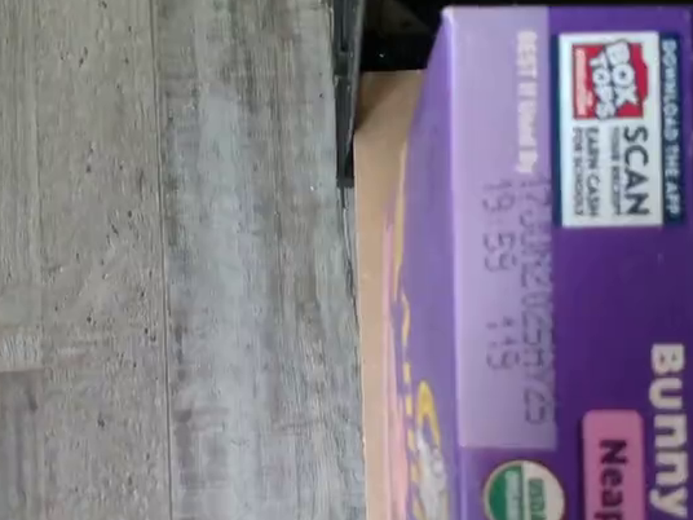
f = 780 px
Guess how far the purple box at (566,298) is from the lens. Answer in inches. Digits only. 3.9
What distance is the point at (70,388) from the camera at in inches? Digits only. 14.3
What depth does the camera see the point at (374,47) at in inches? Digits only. 11.5
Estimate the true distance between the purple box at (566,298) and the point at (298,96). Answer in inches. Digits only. 11.8
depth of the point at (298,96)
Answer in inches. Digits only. 15.0
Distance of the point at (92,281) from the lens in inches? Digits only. 14.5
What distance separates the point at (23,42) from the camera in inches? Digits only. 14.9
